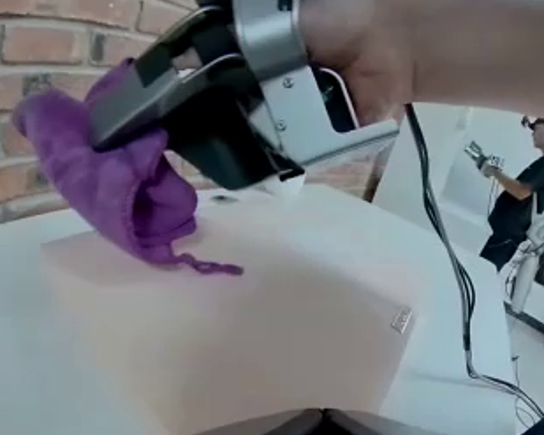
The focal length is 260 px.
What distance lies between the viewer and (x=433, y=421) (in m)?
0.148

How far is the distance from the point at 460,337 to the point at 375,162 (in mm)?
1263

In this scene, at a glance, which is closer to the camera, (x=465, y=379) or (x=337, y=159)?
(x=337, y=159)

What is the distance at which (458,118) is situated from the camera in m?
1.079

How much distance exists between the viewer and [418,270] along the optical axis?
43.2 cm

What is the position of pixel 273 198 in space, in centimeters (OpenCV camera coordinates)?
(0.4, -4.5, 63.3)

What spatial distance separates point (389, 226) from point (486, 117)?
213.9 cm

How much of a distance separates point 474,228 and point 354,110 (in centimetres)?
131.7

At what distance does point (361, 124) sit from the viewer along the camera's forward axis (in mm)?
149

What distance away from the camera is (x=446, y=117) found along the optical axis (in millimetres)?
1115

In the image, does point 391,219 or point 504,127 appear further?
point 504,127

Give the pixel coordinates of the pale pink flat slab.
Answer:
(270, 346)

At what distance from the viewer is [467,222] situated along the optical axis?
1095mm

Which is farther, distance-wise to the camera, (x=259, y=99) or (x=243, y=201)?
(x=243, y=201)

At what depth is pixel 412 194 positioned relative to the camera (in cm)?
125.9

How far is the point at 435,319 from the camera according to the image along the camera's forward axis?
0.953 ft

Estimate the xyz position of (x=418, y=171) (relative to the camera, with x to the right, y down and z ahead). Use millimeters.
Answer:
(715, -257, 1233)

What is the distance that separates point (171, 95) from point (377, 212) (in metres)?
0.712
